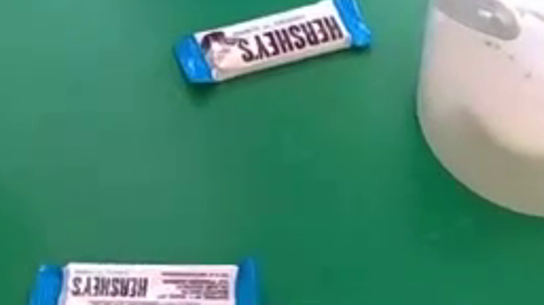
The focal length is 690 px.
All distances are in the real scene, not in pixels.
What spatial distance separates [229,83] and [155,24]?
0.056 meters

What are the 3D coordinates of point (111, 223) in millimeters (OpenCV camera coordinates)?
(-71, 31, 292)

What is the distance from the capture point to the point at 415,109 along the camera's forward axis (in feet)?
1.098

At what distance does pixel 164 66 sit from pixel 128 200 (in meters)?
0.078

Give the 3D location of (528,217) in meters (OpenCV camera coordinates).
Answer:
(0.106, 0.028, 0.306)

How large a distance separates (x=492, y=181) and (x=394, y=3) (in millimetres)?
120

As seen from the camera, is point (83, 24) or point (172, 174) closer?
point (172, 174)

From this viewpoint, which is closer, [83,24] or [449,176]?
[449,176]

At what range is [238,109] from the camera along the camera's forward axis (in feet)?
1.085

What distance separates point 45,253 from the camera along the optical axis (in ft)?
0.927

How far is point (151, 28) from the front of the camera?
0.358 meters

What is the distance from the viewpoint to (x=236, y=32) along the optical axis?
0.348 metres

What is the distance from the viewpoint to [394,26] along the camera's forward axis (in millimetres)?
364

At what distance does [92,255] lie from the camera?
0.283m

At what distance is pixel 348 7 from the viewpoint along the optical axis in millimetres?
364

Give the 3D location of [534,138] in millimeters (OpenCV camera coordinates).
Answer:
(92, -4, 261)

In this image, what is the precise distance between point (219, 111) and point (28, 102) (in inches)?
3.68

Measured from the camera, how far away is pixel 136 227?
0.959 feet

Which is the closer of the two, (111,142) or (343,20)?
(111,142)

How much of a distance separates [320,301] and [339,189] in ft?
0.177

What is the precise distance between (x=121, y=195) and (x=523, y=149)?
0.535 ft
